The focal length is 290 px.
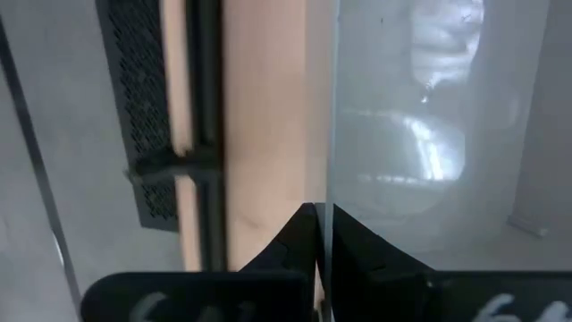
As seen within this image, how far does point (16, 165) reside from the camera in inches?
60.12

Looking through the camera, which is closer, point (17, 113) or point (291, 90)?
point (291, 90)

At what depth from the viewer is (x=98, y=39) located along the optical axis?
1.150 m

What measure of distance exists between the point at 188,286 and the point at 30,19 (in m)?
1.661

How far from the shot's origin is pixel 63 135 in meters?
1.378

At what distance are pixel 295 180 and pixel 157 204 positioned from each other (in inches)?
19.51

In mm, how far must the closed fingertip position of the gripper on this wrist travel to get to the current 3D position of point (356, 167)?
46

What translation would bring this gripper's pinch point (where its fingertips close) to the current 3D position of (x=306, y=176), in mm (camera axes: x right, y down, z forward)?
(3, -9, 118)

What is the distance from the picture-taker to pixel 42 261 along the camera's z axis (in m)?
1.800

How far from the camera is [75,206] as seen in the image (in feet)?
5.071

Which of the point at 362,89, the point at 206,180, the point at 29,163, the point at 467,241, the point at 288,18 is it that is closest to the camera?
the point at 362,89

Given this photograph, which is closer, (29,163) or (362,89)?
(362,89)

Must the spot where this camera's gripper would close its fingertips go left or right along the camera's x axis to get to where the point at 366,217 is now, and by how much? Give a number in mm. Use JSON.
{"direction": "right", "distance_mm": 31}

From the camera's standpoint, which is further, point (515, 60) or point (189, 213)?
point (189, 213)

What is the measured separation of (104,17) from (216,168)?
0.459 meters

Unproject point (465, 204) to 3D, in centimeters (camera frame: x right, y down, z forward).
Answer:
(9.4, 2.2, 15.4)

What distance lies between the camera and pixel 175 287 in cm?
3.5

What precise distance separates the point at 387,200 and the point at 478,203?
0.051m

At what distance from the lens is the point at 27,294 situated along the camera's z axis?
1.974 meters

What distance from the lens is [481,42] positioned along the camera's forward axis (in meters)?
0.134

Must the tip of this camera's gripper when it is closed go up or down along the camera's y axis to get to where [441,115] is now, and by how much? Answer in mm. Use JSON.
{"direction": "up", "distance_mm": 43}

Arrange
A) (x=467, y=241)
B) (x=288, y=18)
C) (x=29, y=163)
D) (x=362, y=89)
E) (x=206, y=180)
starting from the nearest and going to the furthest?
(x=362, y=89), (x=467, y=241), (x=288, y=18), (x=206, y=180), (x=29, y=163)

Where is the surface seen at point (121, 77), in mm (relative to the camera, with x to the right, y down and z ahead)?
(-309, -161, 532)

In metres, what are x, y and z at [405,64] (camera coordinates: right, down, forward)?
(0.054, -0.046, 0.134)

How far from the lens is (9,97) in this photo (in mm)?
1367

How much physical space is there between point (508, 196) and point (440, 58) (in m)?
0.085

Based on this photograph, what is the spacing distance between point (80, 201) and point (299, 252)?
6.040ft
